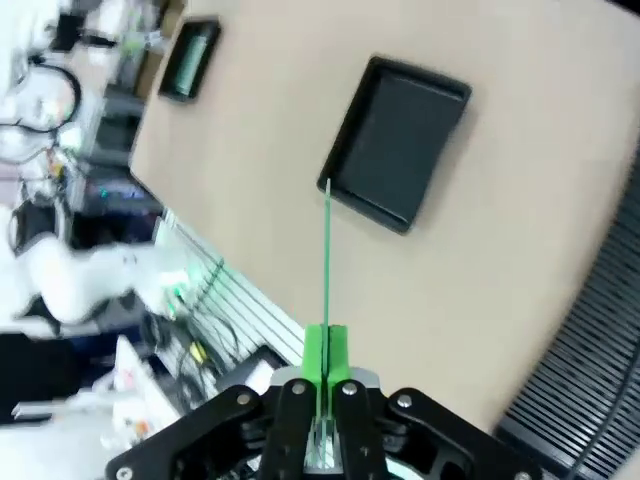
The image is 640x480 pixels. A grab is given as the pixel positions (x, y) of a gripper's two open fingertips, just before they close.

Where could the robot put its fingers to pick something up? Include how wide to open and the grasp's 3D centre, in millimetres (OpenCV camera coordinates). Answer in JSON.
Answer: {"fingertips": [[433, 146], [459, 158]], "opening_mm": 34, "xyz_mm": [147, -112, 385]}

